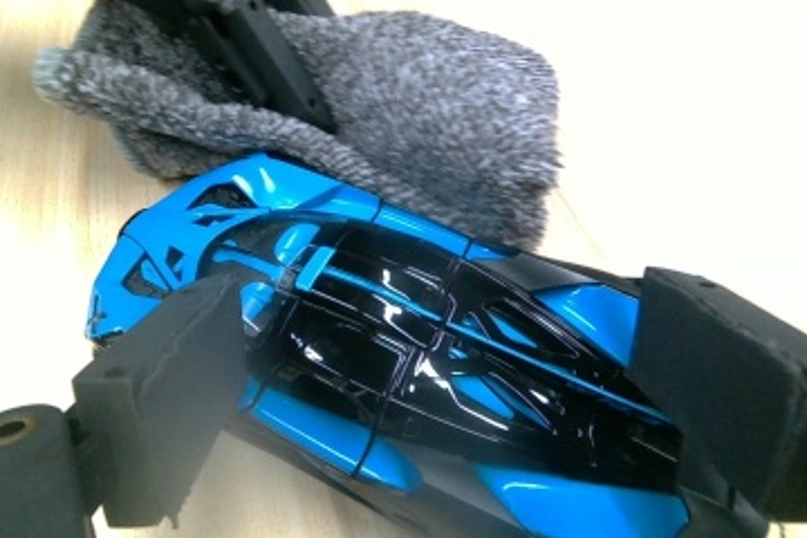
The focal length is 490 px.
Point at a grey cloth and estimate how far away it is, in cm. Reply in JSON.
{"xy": [440, 95], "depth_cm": 11.6}
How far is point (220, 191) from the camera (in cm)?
11.6
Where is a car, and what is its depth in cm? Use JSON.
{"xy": [438, 388], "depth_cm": 8.3}
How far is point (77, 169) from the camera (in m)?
0.166
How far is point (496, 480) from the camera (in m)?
0.075
